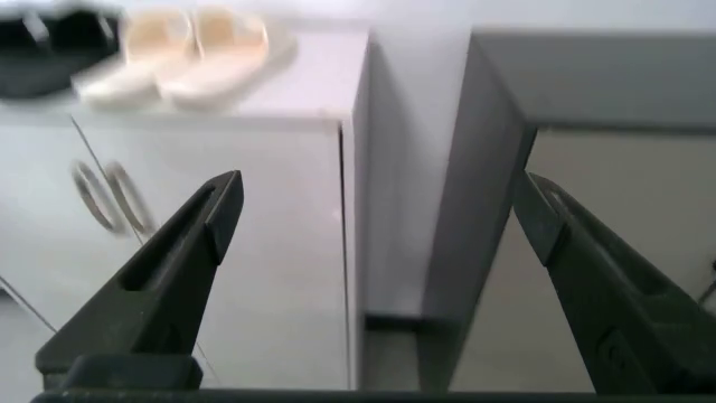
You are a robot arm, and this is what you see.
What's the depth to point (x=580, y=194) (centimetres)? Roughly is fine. 38 cm.
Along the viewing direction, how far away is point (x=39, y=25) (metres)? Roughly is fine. 0.45 m.
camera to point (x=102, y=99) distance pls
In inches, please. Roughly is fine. 13 in.
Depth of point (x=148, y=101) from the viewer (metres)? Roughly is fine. 0.33 m.
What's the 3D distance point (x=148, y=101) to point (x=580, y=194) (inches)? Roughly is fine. 17 in.
